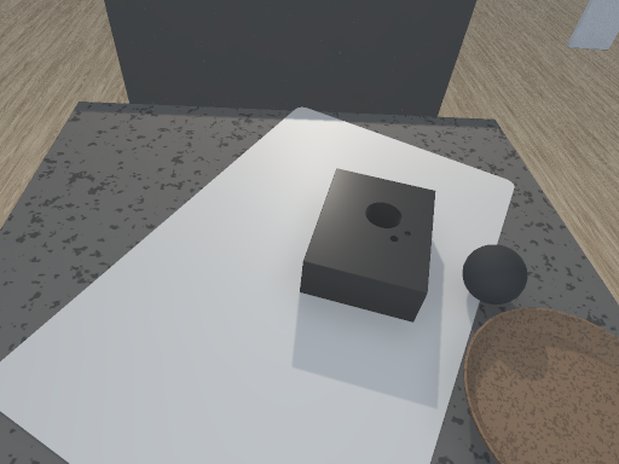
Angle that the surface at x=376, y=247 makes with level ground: 0 deg
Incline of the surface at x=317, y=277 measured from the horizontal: 90 deg
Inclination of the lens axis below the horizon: 46 deg
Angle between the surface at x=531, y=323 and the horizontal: 44 deg
